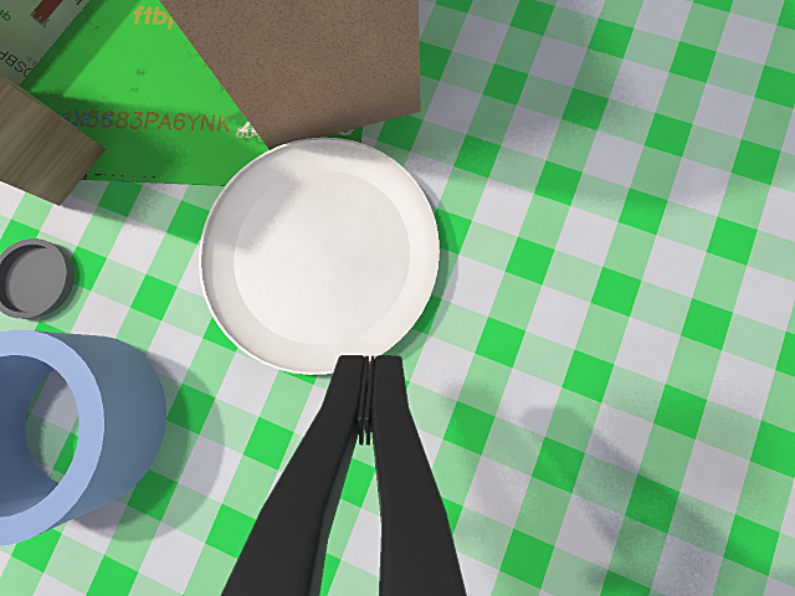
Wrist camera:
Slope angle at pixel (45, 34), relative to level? 90°.
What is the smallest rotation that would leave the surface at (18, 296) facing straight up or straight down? 0°.
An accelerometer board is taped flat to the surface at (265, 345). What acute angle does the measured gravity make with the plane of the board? 67°.
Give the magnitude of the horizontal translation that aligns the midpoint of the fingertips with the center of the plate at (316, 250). 0.08 m.
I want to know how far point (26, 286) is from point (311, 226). 0.19 m.
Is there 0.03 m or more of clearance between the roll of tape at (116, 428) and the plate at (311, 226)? Yes.
